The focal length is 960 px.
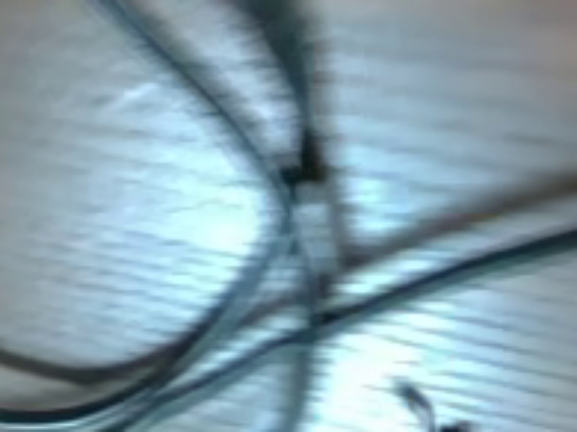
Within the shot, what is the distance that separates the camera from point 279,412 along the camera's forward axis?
0.195 metres

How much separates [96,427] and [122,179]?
63 millimetres

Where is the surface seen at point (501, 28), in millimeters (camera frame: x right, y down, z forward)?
(31, -28, 151)

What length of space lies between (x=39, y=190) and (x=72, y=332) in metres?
0.033

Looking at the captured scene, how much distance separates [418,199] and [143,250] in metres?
0.053

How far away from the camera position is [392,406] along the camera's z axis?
189mm

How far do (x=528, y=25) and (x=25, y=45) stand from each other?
8.5 cm

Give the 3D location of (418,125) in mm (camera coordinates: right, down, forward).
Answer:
(20, -15, 161)

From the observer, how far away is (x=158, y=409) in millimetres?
202

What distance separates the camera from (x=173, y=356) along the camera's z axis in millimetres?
195

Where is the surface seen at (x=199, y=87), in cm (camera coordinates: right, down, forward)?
(-1.6, -2.2, 16.5)

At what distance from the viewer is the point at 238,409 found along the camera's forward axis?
19.7cm

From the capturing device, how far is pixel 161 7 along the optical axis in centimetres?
16.0

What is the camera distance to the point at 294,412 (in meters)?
0.194

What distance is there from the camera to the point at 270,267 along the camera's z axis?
7.07 inches

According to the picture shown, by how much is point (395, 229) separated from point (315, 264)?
1.6 cm

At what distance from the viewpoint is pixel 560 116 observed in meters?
0.156
